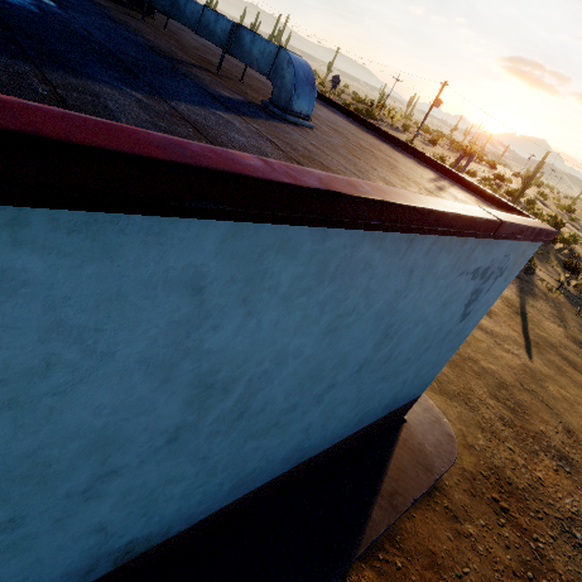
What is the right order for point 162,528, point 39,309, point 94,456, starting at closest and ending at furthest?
point 39,309 → point 94,456 → point 162,528

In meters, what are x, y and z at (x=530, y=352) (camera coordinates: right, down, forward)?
(9.50, 2.40, 15.66)

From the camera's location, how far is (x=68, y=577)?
148 inches

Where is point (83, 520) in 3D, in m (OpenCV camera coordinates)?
(-1.54, 1.71, 3.28)

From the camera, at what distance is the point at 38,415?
224 cm

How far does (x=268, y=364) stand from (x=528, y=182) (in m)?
63.0

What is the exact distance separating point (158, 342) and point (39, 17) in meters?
3.33

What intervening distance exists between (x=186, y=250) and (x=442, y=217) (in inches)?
94.5

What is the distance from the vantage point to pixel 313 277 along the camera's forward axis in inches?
118

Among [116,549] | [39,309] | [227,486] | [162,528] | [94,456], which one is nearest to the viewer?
[39,309]

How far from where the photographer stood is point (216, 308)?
2.55 metres

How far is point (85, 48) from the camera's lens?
10.9 feet

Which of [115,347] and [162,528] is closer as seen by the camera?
[115,347]

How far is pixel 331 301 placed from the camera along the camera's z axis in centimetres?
342

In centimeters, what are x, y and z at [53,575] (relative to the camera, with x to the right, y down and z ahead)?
(-189, 226, 356)

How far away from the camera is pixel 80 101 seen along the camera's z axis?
222cm

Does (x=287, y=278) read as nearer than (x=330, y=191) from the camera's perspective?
No

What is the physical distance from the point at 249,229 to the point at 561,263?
135ft

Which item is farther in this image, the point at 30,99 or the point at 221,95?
the point at 221,95

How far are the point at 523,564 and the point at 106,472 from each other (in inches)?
309

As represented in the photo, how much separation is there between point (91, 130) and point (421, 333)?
514cm

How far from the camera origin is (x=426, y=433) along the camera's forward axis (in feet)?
29.9

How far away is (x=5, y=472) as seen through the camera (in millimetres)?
2388
